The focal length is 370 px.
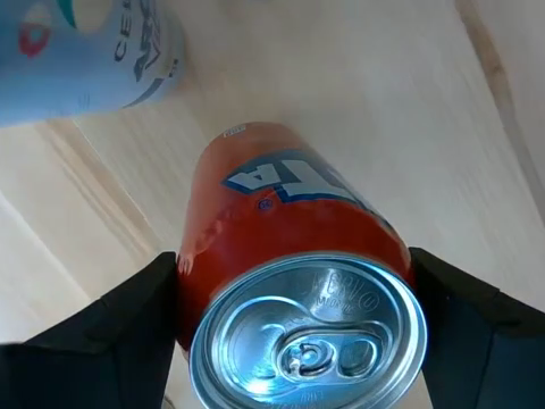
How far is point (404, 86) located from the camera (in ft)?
0.650

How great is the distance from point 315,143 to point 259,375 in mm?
147

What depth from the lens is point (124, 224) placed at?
251mm

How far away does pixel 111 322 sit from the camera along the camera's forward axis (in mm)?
63

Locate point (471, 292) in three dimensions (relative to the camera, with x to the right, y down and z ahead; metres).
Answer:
(0.042, 0.018, 0.079)

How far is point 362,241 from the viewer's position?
2.80 inches

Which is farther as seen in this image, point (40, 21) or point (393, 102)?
point (393, 102)

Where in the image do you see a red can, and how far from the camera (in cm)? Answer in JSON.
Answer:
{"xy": [278, 227], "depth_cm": 7.1}

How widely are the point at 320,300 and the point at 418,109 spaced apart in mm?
164

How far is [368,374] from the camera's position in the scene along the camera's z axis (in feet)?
0.260

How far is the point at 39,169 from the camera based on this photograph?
23.6 centimetres

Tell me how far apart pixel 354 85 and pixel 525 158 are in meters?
0.147

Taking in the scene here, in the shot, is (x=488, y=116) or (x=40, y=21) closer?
(x=40, y=21)

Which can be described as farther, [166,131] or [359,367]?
[166,131]

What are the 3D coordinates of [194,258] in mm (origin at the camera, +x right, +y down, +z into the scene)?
(-17, 12, 78)

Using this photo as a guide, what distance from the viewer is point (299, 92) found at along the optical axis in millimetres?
193

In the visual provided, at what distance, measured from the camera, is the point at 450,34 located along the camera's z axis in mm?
192

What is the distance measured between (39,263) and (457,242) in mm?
282
